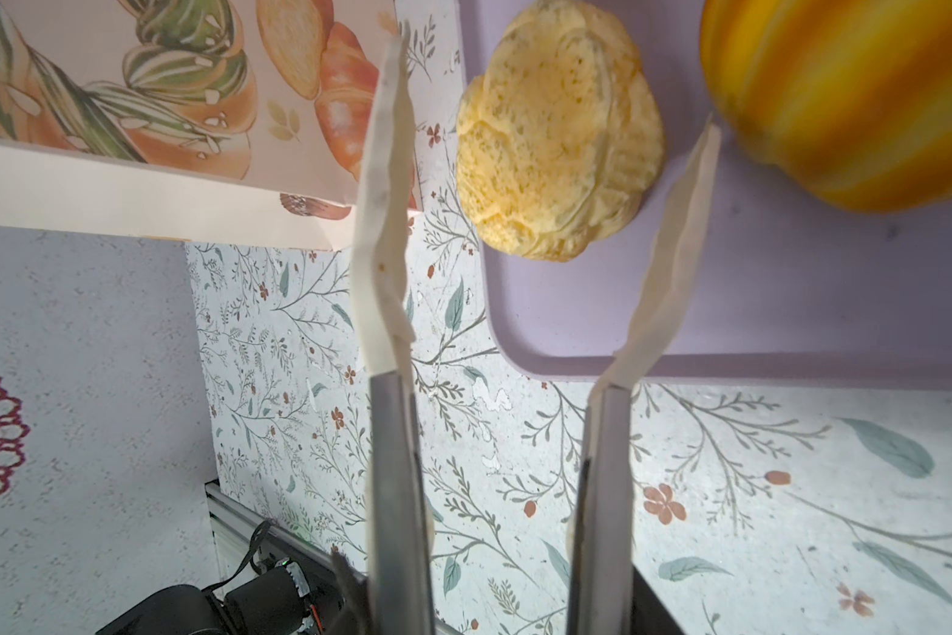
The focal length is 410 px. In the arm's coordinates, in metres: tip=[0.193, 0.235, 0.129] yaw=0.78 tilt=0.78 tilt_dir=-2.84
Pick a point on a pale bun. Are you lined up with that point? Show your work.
Pale bun: at (558, 153)
Where the gripper would land if lowered straight down: (672, 443)
Offset right in the picture ≈ -0.023 m
Offset up in the picture ≈ 0.106 m
Picture right, in the arm's axes = (cos(yaw), sin(yaw)) = (cos(0.78), sin(0.78)) = (0.711, 0.703)
Picture up, in the arm's axes = (-sin(yaw), cos(yaw)) = (-0.703, 0.711)
Move = offset right · picture right + offset up · picture up = -0.023 · (0.711, 0.703) + 0.106 · (-0.703, 0.711) = (-0.091, 0.059) m
Goal = tip + move = (0.193, 0.235) + (-0.091, 0.059) = (0.102, 0.294) m
Length of the move = √((-0.091)² + 0.059²) = 0.108 m
Lined up (within 0.02 m)? 0.108 ≥ 0.02, so no
